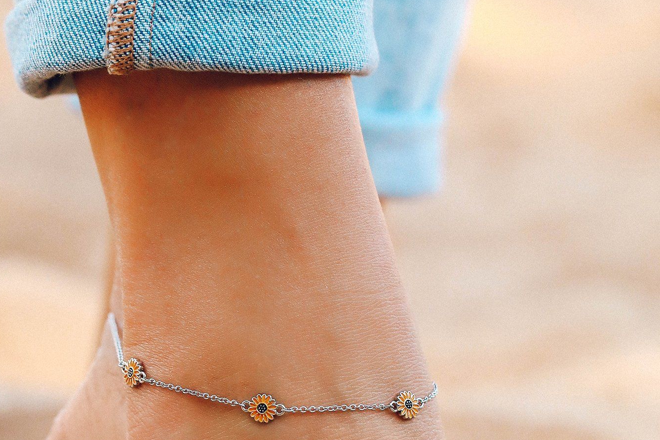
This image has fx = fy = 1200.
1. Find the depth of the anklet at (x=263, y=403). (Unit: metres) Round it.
The depth is 0.28 metres.
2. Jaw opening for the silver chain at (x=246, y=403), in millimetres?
That'd be about 2 millimetres.
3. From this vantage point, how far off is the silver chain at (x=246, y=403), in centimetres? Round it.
Roughly 28 centimetres from the viewpoint.
